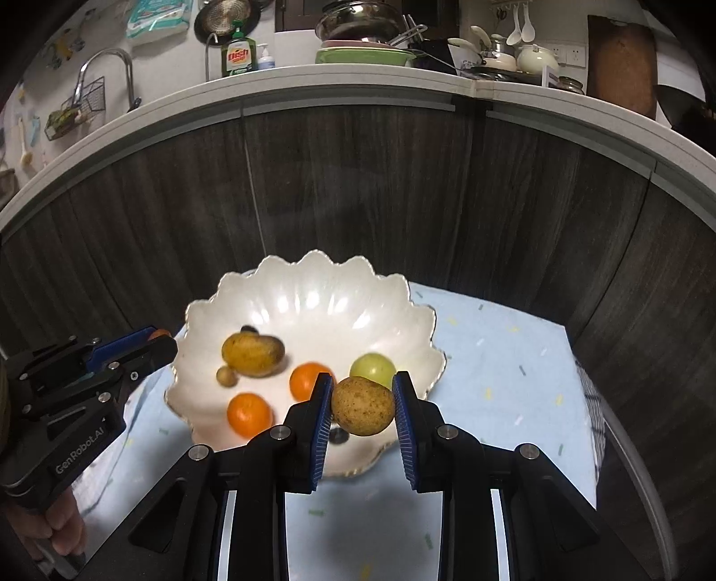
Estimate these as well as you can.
<question>Which is farther out, the table seen at (515, 380) or the round brown fruit seen at (363, 406)?</question>
<answer>table</answer>
<question>Does the green fruit seen at (374, 368) appear closer to the camera than the white scalloped bowl seen at (309, 300) in this picture?</question>
<answer>Yes</answer>
<question>Ranking pixel (368, 524) and the small brown fruit seen at (227, 376) by distance from the camera, which comes out farther?</question>
<answer>small brown fruit seen at (227, 376)</answer>
<question>Can you tell if the white counter seen at (358, 75) is closer to the camera than the large brown fruit seen at (253, 355)?</question>
<answer>No</answer>
<question>Could you estimate how far pixel (235, 223) is from the camera in m?</question>
<answer>0.455</answer>
<question>How far back from pixel (422, 445) is pixel (233, 330) along the optical axis in m?</question>
<answer>0.251</answer>
